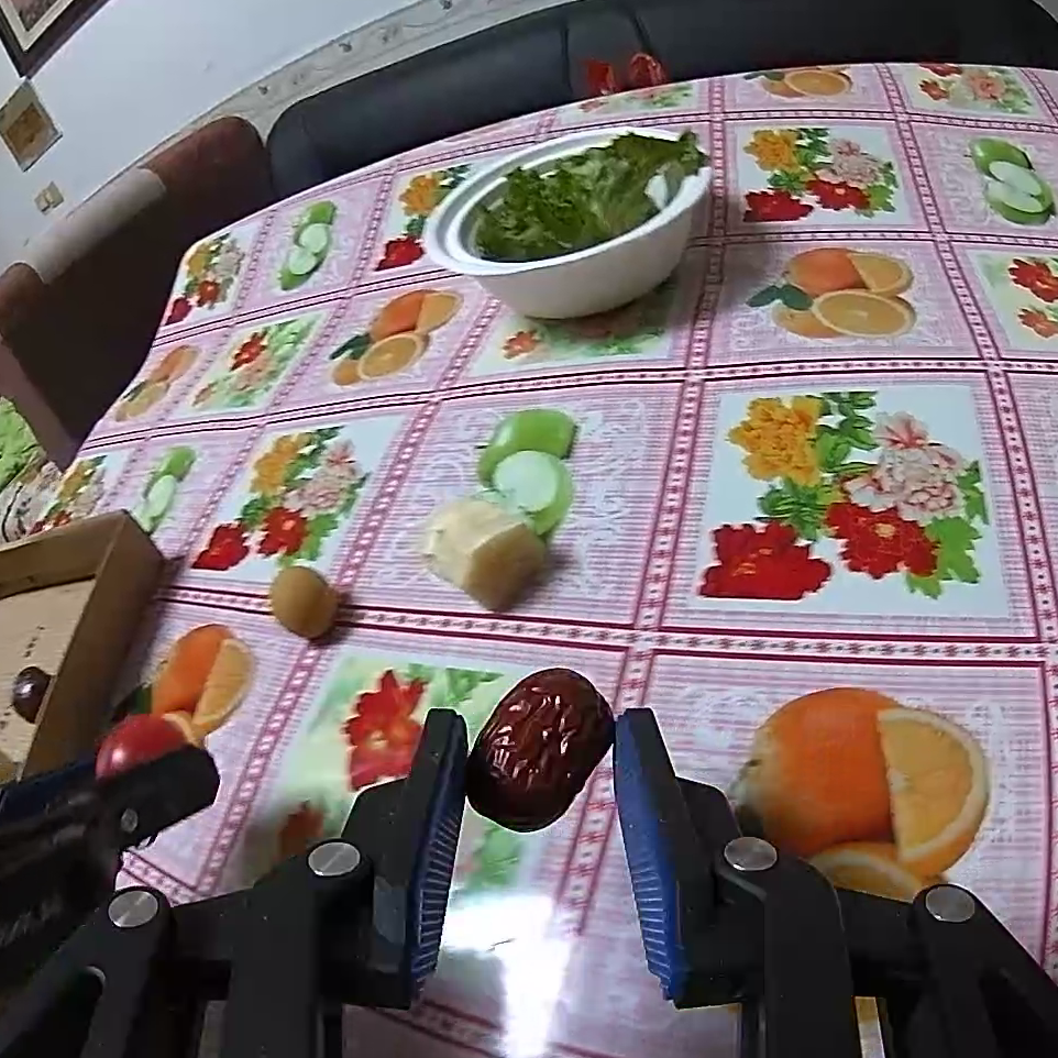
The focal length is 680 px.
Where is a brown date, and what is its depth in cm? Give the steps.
Pixel: (544, 739)
Opposite edges: (490, 819), (585, 678)
Size in the image = √((585 − 490)² + (819 − 678)²) = 170 px
True size ≈ 3.1 cm
Distance from the camera = focal length × true size ÷ size in the image = 680 × 3.1 ÷ 170 = 12.4 cm
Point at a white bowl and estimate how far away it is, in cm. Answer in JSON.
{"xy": [586, 283], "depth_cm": 28.3}
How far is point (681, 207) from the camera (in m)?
0.26
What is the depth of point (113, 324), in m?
1.23
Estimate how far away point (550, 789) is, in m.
0.11
